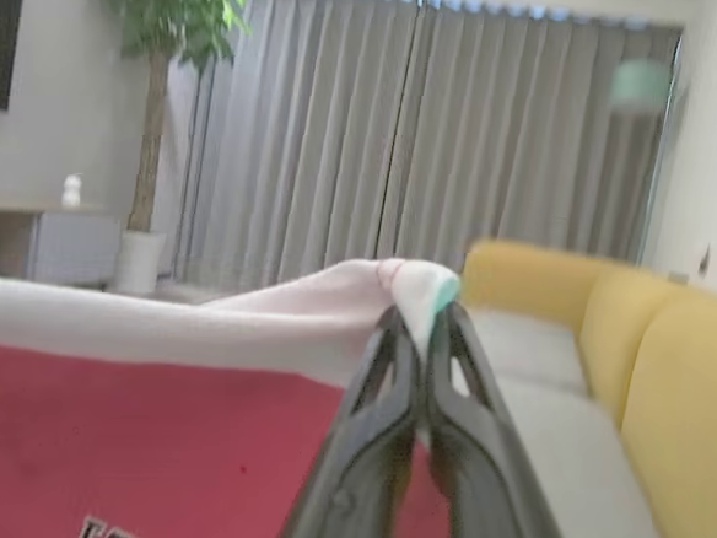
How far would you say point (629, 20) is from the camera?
3.376 m

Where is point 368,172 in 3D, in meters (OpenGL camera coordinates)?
(0.072, 0.616, -3.910)

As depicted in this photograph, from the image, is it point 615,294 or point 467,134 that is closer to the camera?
point 615,294

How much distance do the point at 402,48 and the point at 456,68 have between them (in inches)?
14.52

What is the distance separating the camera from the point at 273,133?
4.076 meters

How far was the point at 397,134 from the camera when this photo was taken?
384.6 cm

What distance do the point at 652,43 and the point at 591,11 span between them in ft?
1.330

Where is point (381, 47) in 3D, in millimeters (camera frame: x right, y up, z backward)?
(148, 1400, -3846)

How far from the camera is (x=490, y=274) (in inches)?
119.08

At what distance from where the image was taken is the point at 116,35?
3418 mm

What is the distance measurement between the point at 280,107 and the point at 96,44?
3.765 ft

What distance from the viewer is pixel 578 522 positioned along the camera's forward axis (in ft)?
2.727

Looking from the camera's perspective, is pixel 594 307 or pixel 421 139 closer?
pixel 594 307

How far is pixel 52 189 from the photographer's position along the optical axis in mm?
3203

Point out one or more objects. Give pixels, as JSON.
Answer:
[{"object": "cloth", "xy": [0, 469]}]

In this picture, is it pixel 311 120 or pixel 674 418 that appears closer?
pixel 674 418

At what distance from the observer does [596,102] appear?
3.499 meters

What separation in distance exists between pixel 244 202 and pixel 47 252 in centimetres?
155.0
